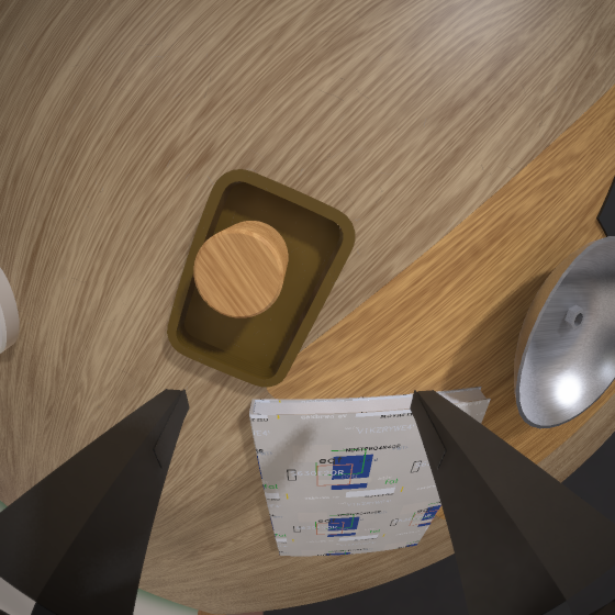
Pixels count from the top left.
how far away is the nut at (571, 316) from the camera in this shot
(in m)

0.165m

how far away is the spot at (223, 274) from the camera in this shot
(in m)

0.122m

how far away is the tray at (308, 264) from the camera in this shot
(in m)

0.160m

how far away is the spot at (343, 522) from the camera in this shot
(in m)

0.238m

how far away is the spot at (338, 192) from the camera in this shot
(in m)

0.149m

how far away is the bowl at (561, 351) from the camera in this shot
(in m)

0.184m

